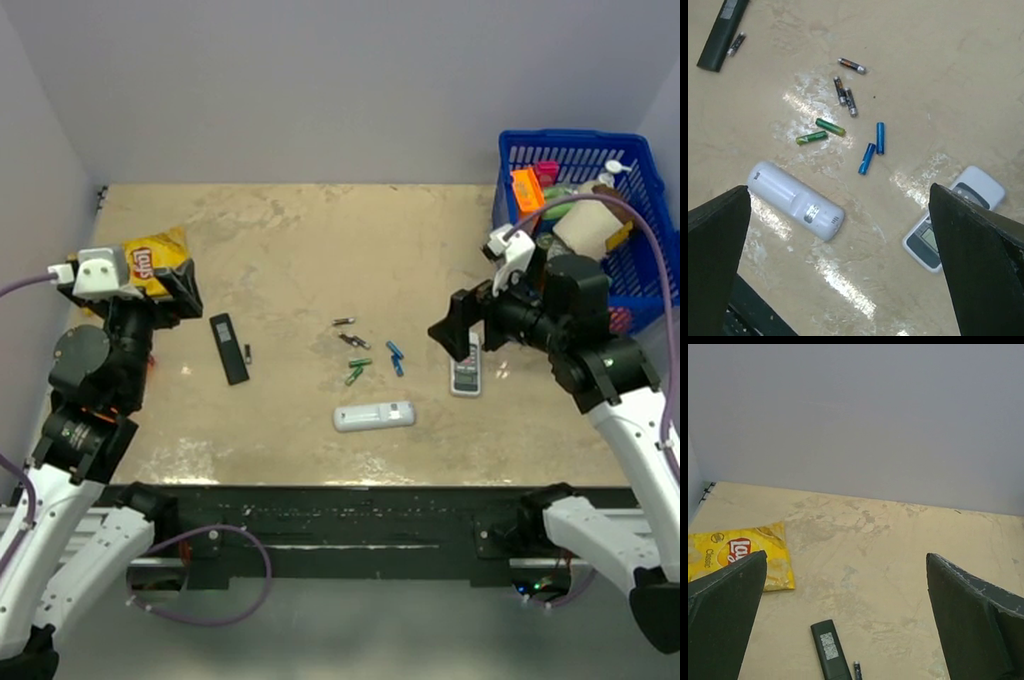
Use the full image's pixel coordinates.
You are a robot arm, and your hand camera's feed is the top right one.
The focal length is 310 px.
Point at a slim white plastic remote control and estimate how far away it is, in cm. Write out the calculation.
Location: (796, 200)
Endpoints: (752, 171), (839, 228)
Size in the image = √((839 − 752)² + (228 − 171)²) = 104 px
Actual size ≈ 14.1 cm
Distance from the camera = focal length × actual size ÷ size in the image = 310 × 14.1 ÷ 104 = 42.0 cm
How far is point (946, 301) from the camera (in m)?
0.358
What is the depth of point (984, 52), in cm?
42.1
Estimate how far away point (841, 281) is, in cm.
38.5
